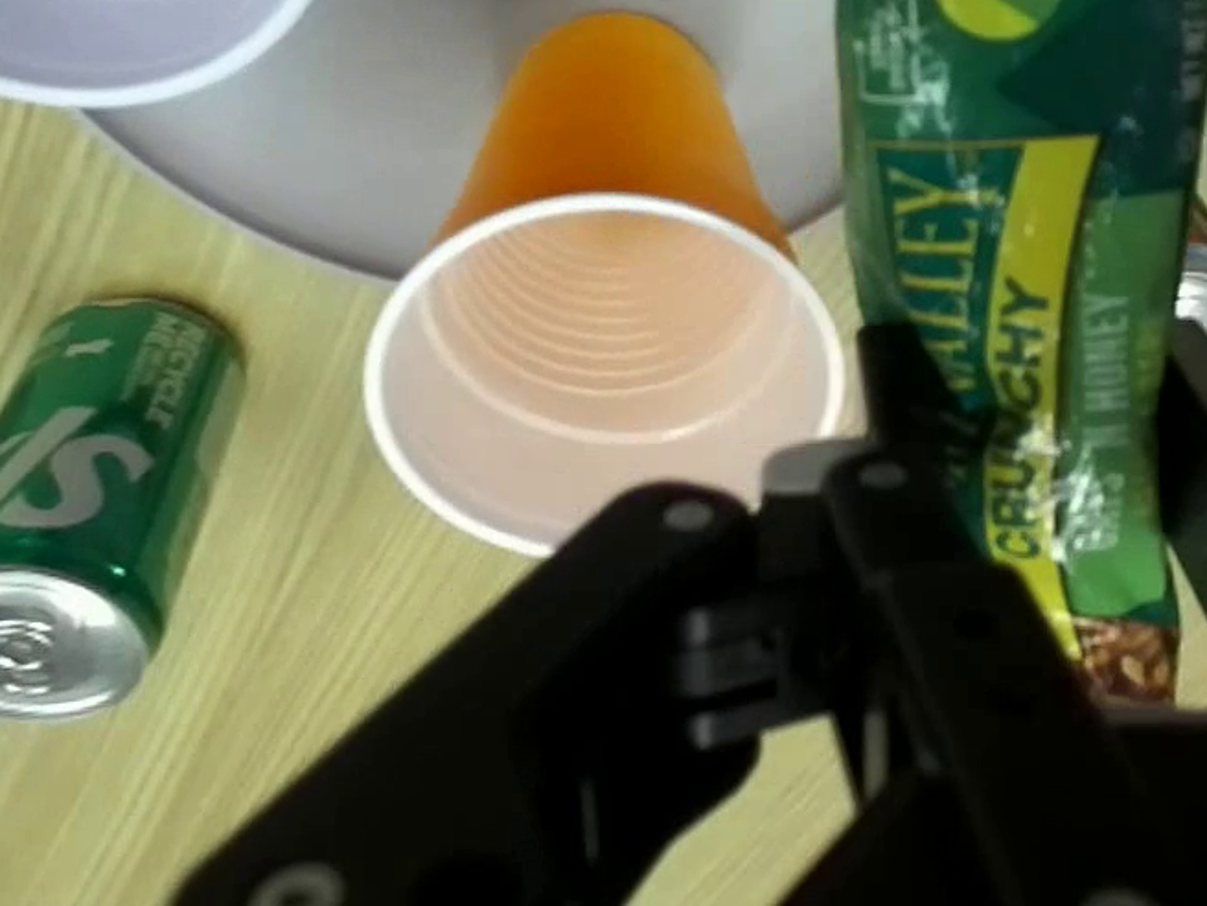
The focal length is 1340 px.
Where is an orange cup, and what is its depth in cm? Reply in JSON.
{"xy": [608, 343], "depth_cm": 33.0}
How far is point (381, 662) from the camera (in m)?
0.48
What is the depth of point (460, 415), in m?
0.29
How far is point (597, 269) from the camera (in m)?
0.35
